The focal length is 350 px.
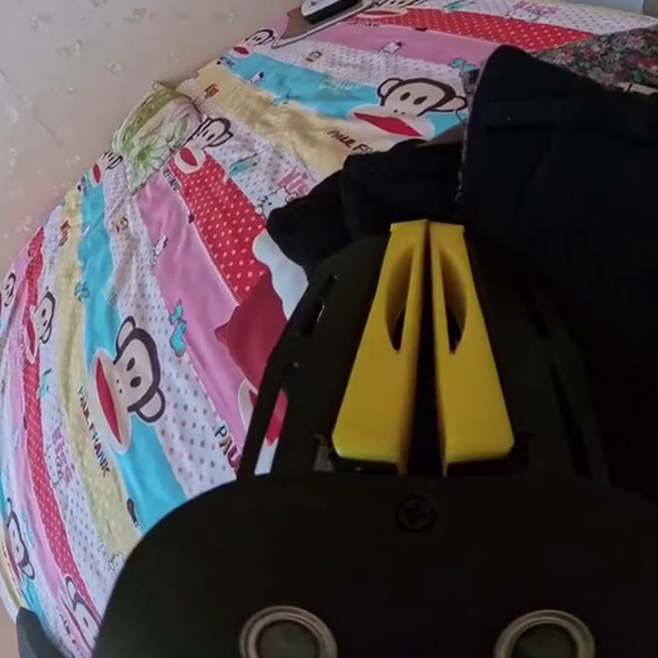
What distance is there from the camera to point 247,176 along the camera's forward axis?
51.4 centimetres

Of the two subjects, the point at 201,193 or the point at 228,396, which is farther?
the point at 201,193

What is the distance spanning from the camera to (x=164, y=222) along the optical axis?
607 millimetres

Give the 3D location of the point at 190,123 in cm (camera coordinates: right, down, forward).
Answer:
(-35.3, -44.4, 72.8)

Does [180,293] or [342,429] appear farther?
[180,293]

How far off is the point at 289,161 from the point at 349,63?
0.270 m

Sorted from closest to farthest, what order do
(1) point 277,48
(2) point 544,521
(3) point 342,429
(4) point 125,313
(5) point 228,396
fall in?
(2) point 544,521 → (3) point 342,429 → (5) point 228,396 → (4) point 125,313 → (1) point 277,48

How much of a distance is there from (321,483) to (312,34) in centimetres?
99.0

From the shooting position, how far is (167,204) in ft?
2.079

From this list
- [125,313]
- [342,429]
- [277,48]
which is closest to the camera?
[342,429]

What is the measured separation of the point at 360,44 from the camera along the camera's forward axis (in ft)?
1.825

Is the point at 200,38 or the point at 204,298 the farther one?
the point at 200,38

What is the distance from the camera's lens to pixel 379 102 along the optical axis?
17.18 inches

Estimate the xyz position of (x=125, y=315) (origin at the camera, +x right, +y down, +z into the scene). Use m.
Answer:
(-0.326, -0.005, 0.539)

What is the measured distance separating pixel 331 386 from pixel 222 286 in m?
0.384

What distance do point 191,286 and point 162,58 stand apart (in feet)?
3.065

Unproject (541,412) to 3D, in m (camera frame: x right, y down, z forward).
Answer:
(0.042, 0.019, 0.064)

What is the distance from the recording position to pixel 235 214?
48.2cm

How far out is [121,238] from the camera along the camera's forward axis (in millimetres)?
687

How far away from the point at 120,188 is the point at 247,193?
0.569 meters

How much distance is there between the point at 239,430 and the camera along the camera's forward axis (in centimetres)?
35.0

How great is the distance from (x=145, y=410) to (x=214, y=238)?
0.799ft

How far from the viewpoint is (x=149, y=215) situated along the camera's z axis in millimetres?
664
